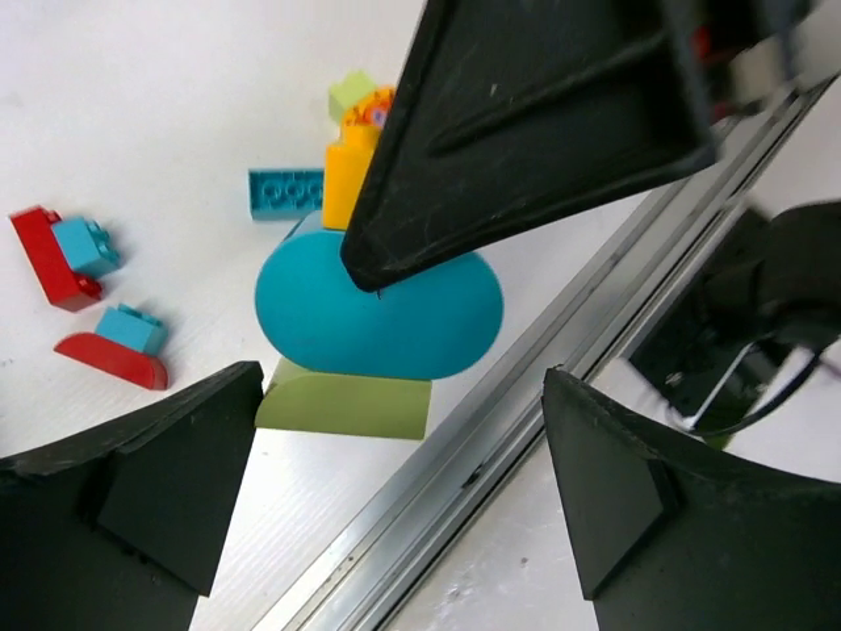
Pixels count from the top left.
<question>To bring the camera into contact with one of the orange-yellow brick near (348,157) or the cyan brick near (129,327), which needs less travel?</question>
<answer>The orange-yellow brick</answer>
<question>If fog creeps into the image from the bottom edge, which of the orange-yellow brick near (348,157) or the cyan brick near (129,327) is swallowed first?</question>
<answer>The cyan brick</answer>
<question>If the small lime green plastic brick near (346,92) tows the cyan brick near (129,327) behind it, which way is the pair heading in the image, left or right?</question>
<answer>Right</answer>
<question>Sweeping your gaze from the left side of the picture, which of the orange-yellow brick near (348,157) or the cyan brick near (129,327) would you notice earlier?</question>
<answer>The cyan brick</answer>
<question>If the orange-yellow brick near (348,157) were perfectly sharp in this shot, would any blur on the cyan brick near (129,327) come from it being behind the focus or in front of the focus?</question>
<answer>Behind the focus</answer>
